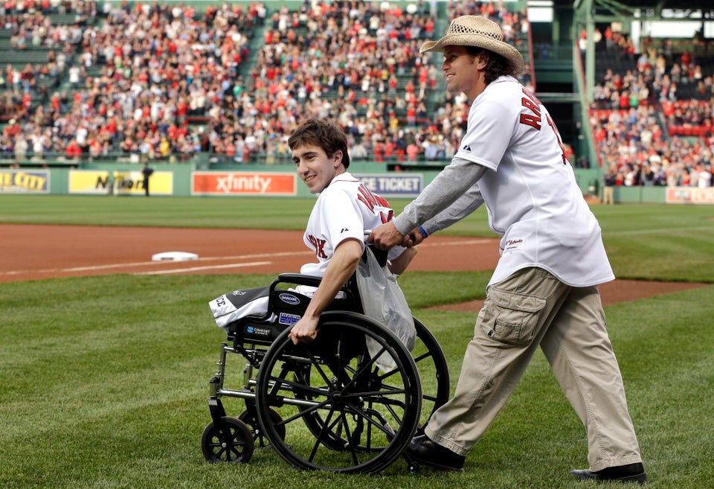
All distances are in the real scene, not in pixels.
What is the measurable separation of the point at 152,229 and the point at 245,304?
60.4ft

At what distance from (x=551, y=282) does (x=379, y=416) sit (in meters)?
0.96

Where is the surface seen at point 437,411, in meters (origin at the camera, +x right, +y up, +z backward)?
(0.38, -0.78, -4.40)

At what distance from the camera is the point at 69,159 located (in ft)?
142

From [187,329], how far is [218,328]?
286mm

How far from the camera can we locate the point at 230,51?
4841 centimetres

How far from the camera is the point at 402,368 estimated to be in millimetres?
4039

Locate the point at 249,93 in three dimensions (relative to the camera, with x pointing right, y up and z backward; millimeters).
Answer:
(-5263, 7393, -46062)

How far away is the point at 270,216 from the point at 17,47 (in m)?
29.5

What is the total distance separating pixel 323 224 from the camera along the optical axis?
4203 mm

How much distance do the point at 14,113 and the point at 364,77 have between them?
56.8 feet

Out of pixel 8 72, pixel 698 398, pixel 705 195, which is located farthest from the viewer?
pixel 8 72

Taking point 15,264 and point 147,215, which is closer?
point 15,264

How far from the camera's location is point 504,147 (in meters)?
4.05

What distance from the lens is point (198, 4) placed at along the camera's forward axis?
175 feet

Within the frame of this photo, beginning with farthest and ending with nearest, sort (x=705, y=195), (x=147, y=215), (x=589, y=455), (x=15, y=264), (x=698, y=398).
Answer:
(x=705, y=195) → (x=147, y=215) → (x=15, y=264) → (x=698, y=398) → (x=589, y=455)

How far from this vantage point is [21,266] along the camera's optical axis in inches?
553

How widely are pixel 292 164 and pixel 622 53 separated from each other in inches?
768

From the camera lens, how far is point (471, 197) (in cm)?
466

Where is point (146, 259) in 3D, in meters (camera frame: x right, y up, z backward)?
(-3.40, -0.24, -15.17)

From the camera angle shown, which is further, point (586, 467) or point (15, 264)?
point (15, 264)

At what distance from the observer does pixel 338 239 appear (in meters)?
4.05

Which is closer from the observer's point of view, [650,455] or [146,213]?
[650,455]
